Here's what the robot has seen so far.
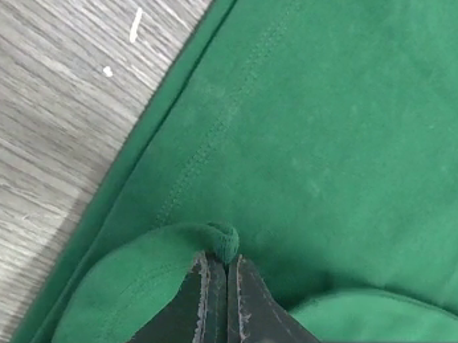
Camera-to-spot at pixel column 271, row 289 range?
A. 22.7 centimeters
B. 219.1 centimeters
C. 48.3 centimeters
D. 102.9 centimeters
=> A
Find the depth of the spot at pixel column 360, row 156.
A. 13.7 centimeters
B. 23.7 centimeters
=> B
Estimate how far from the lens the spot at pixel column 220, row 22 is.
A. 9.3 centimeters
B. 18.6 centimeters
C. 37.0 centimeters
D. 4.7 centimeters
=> B
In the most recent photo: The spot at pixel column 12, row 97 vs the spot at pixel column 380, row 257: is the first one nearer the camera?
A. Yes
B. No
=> A
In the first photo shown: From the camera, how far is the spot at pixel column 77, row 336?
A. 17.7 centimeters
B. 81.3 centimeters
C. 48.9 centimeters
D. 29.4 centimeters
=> A
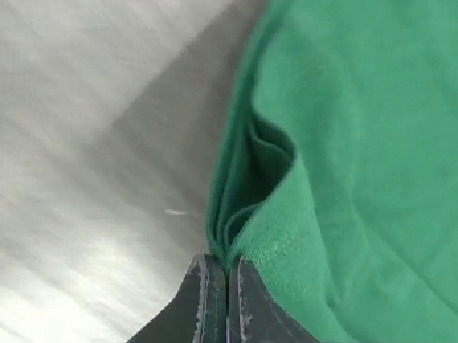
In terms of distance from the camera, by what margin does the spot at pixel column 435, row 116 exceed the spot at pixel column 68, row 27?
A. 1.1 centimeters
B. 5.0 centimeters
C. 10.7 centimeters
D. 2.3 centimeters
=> C
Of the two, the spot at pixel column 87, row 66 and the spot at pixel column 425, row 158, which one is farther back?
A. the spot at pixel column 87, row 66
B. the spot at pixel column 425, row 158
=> B
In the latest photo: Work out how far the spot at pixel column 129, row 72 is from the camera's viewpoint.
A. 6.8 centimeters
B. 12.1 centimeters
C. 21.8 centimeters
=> C
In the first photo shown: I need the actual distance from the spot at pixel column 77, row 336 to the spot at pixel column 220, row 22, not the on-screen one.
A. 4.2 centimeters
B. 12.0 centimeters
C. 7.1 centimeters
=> B
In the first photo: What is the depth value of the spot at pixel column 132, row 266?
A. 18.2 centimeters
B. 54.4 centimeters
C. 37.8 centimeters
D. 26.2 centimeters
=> A
